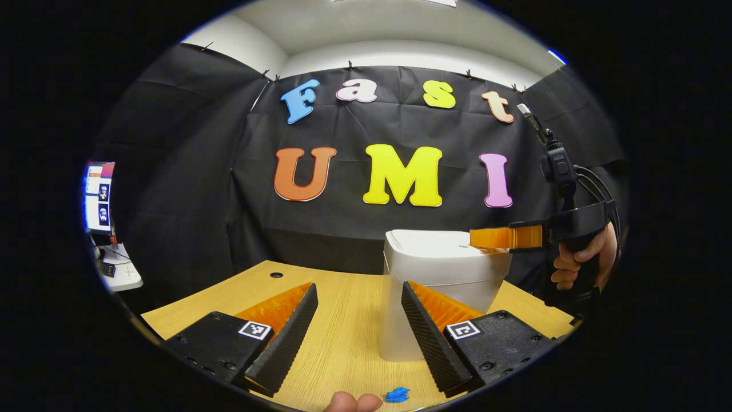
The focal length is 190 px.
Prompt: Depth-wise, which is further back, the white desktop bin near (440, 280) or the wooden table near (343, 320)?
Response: wooden table

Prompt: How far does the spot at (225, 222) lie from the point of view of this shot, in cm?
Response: 70.4

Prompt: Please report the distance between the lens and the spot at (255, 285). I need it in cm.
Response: 47.3

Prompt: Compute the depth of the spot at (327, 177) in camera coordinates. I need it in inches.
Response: 29.9

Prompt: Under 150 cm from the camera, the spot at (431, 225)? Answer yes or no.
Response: yes

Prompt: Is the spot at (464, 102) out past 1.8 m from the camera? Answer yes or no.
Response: no

